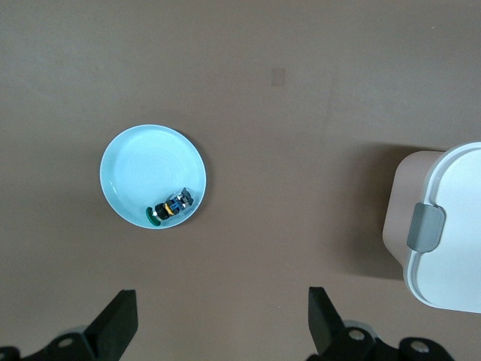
### Q: in the tool frame, how should the end effector translate to align with the blue plate seen at (x=149, y=162) (centimetres)? No need to be exact.
left by 16 / up by 7

### If I'm looking through this camera, how far away is the blue plate seen at (x=149, y=162) (centimetres)? No need to be exact.
52

